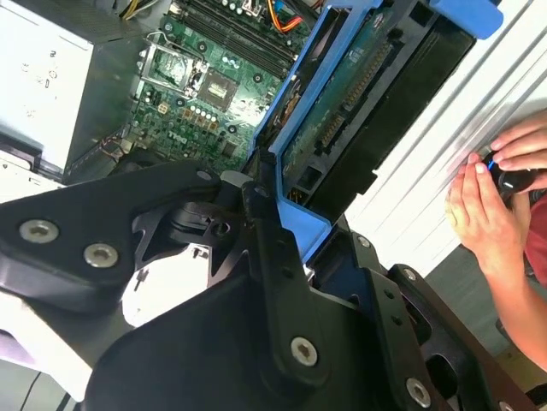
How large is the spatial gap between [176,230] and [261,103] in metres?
0.36

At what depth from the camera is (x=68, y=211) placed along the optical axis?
7.1 centimetres

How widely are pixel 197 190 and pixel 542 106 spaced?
20.51 inches

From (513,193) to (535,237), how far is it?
346 millimetres

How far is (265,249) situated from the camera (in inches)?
3.30

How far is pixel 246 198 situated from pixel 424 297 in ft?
0.21

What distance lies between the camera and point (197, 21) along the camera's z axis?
0.38 metres

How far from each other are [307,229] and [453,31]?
0.07m

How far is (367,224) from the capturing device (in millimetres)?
545

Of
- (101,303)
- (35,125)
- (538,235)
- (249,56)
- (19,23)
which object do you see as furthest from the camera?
(538,235)

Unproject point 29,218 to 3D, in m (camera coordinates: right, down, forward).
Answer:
(-0.047, 0.003, 0.066)

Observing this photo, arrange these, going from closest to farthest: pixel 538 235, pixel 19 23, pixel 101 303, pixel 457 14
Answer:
pixel 101 303 → pixel 457 14 → pixel 19 23 → pixel 538 235

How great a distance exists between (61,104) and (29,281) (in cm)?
30.2

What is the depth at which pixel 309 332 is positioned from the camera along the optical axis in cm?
6.7

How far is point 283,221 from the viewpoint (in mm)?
119

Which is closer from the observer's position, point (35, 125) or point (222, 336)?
point (222, 336)

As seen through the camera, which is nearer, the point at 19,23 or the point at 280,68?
the point at 19,23

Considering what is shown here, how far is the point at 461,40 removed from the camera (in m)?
0.09

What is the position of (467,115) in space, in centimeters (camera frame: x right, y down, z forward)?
(26.1, -11.8, 44.9)

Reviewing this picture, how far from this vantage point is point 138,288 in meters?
0.63

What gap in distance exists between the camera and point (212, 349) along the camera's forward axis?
0.06m

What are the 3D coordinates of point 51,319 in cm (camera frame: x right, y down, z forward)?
(-4.0, 2.1, 6.1)
